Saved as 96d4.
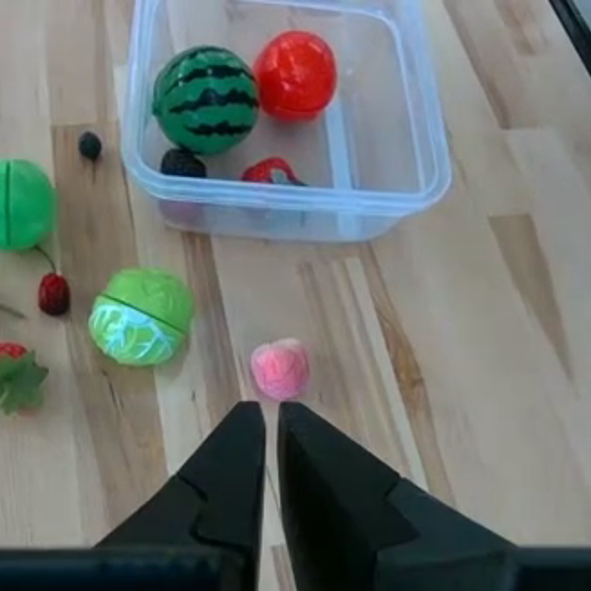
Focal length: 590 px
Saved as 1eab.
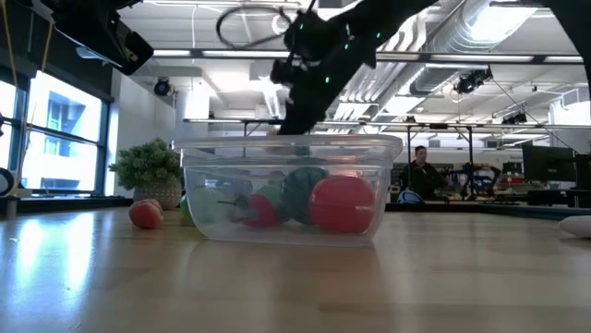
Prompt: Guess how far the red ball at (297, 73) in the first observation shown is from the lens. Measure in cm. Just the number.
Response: 34.9

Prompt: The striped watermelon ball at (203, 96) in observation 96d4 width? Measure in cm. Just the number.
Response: 6.2

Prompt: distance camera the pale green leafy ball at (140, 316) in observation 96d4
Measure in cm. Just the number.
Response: 28.4

